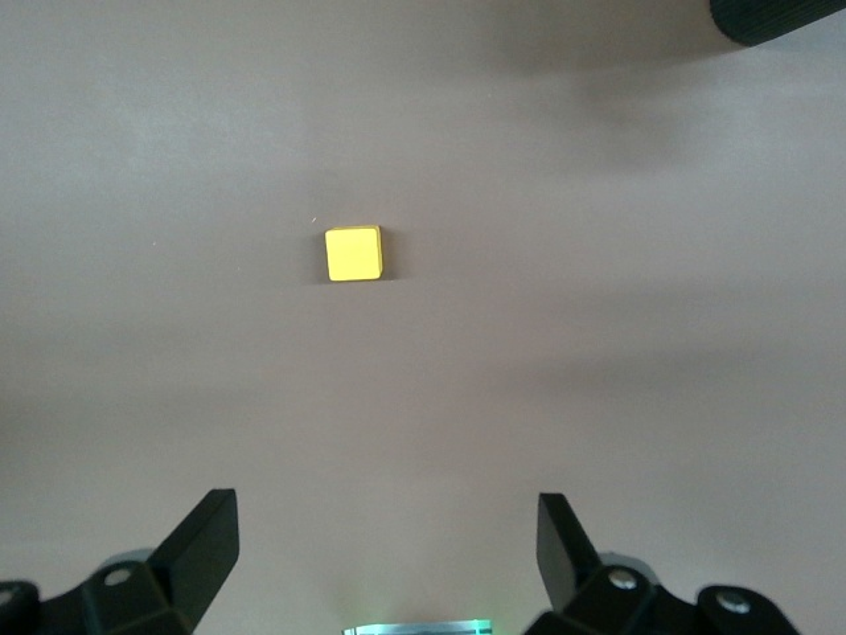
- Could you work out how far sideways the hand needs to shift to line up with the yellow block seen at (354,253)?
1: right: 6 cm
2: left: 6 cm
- 2: left: 6 cm
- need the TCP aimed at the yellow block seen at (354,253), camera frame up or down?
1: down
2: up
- 2: up
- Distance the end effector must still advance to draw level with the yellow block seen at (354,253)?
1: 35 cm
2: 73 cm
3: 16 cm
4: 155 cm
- 1: 35 cm
